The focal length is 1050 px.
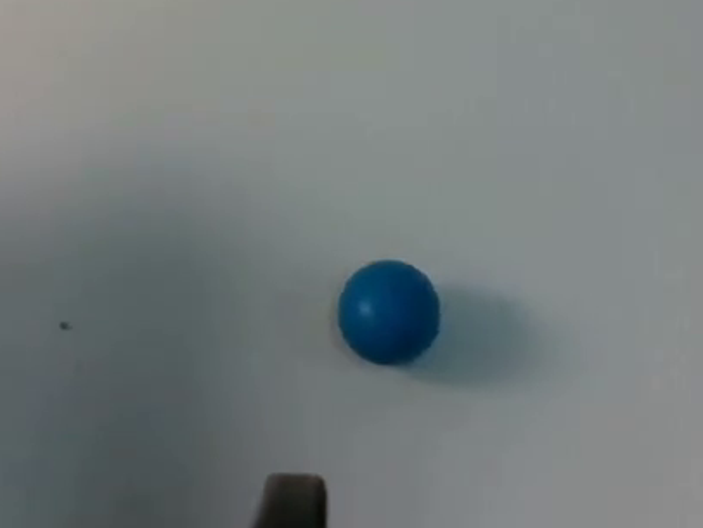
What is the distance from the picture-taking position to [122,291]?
1.571ft

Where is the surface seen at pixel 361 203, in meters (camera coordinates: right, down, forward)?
(0.005, -0.029, 0.502)

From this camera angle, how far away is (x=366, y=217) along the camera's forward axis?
500mm

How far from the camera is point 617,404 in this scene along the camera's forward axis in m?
0.469

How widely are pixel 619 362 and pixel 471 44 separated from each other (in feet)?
0.581

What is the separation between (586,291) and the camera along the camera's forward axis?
0.490 meters

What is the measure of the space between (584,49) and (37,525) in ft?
1.137

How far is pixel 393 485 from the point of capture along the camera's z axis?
0.450 m

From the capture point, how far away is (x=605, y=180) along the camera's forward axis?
20.19 inches

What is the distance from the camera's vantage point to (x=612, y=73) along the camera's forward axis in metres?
0.537

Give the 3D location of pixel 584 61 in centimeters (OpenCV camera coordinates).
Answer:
(11.5, -10.1, 54.0)

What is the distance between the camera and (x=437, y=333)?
45.1cm

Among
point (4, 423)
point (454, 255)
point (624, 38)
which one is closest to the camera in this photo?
point (4, 423)

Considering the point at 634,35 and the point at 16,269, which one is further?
the point at 634,35

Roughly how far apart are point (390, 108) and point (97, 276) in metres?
0.165

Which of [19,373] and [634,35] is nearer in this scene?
[19,373]

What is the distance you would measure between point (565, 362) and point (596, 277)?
44 millimetres

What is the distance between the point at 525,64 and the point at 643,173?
8.0cm

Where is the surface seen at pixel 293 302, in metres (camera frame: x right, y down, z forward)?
(-0.026, 0.017, 0.481)

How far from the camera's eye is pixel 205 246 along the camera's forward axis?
490 millimetres

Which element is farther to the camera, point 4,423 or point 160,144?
point 160,144

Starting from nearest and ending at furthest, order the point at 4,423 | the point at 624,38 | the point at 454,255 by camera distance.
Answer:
the point at 4,423, the point at 454,255, the point at 624,38

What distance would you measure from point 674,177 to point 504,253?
91 mm
